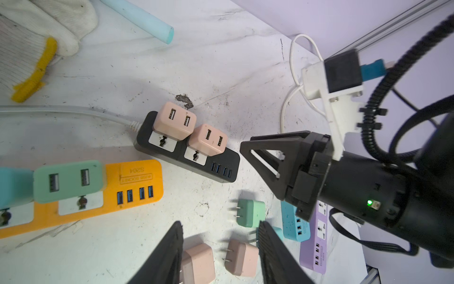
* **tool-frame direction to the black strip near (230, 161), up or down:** Down.
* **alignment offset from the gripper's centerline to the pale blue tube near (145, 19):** Left: 4.5 inches; up: 5.2 inches.
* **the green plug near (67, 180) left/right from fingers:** Left: 4.7 inches.
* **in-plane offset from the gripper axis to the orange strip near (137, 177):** Left: 4.0 inches; down: 1.4 inches.
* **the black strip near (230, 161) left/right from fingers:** Right: 0.6 inches.
